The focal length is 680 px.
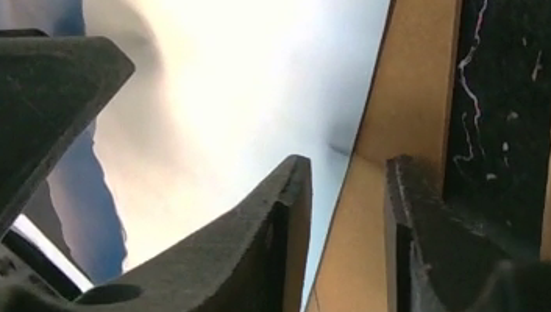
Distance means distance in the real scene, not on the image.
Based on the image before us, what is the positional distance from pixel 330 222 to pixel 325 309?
34mm

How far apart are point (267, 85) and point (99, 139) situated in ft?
0.341

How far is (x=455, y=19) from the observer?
0.401ft

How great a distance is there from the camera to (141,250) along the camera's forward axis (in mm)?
272

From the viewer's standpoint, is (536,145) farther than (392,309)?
No

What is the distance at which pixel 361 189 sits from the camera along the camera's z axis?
164mm

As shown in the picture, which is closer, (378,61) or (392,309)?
(378,61)

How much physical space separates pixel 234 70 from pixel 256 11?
0.071ft

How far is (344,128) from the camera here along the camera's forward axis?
0.514ft

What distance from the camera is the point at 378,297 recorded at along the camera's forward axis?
0.181 m

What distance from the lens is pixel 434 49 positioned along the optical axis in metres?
0.129

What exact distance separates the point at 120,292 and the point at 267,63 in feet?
0.308

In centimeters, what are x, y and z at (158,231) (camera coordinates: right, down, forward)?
(-4.0, 2.6, 25.3)

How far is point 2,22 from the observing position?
0.263 m

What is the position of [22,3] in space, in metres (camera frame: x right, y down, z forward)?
(-0.085, -0.053, 0.242)

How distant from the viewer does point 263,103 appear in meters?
0.174

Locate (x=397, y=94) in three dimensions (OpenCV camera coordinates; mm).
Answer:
(26, -13, 141)

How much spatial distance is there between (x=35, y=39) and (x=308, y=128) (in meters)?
0.068

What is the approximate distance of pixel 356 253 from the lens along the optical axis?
177 millimetres
